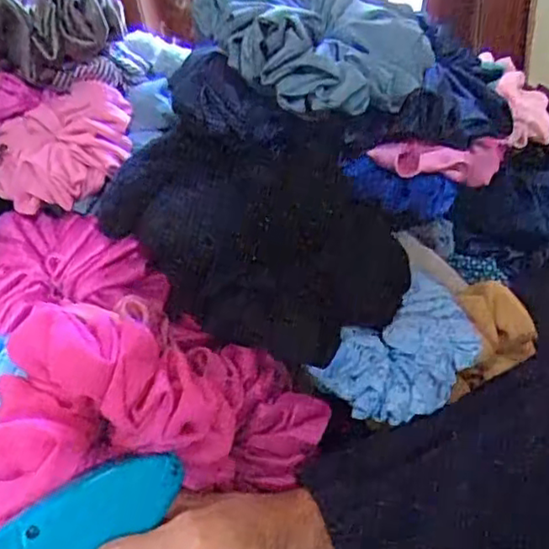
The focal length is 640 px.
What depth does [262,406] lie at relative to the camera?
334 millimetres

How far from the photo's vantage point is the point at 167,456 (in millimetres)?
298

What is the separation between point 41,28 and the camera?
1.249 feet

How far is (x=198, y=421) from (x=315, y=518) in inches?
3.03

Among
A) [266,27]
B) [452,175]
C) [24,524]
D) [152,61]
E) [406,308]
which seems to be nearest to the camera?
[24,524]

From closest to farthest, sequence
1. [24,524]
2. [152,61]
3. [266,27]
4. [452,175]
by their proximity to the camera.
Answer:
[24,524], [266,27], [452,175], [152,61]

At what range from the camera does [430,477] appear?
0.352 meters

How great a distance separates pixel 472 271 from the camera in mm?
487

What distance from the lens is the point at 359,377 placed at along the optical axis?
34.6 cm

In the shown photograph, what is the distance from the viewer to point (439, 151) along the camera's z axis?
0.407 metres

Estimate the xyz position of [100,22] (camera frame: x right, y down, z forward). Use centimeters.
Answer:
(-10.7, -15.5, 39.1)

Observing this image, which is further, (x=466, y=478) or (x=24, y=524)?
(x=466, y=478)

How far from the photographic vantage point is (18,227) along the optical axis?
1.291 feet

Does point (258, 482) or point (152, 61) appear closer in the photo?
point (258, 482)

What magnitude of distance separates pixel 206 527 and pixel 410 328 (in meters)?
0.156

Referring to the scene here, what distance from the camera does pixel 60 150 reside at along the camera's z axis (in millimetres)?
387

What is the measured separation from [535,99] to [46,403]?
47.4cm

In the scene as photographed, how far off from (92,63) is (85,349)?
211 millimetres

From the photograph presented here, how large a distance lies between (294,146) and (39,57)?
0.168 m

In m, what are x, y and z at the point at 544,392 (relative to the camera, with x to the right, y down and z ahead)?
(0.147, 0.064, 0.350)

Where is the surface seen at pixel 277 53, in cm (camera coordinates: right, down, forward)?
(0.2, -11.3, 32.4)

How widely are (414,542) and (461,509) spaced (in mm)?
31

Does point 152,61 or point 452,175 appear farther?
point 152,61
